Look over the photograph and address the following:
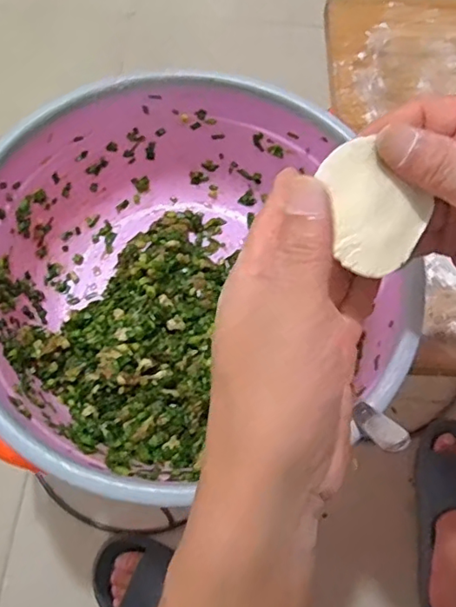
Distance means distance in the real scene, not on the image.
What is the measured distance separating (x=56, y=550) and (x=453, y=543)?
1.743 feet

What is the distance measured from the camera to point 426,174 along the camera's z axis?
247mm

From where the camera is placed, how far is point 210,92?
0.405m

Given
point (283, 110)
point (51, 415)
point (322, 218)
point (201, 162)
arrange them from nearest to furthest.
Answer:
1. point (322, 218)
2. point (51, 415)
3. point (283, 110)
4. point (201, 162)

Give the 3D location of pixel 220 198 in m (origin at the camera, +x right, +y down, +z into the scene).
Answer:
(-0.007, -0.091, 0.477)

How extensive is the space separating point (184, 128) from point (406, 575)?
26.76 inches

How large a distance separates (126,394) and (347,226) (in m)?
0.210

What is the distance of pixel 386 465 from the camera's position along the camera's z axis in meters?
0.824

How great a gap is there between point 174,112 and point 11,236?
0.154 meters

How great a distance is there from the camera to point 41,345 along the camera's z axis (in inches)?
15.56

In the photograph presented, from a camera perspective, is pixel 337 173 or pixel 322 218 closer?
pixel 322 218

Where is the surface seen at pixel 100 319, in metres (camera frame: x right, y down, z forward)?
(-0.098, 0.012, 0.424)

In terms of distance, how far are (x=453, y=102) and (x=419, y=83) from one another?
29.6cm

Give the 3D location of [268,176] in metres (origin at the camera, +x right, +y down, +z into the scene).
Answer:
(0.033, -0.104, 0.452)

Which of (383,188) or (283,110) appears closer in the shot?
(383,188)

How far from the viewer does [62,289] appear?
17.34 inches

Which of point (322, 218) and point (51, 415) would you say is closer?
point (322, 218)

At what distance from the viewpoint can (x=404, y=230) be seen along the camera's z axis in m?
0.263

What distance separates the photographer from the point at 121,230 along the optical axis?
1.518 feet

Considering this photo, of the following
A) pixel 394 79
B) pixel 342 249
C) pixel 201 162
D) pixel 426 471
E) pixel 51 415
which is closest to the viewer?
pixel 342 249

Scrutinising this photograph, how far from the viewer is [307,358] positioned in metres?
0.211

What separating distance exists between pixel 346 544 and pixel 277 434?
673 mm

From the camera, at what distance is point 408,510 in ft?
2.649
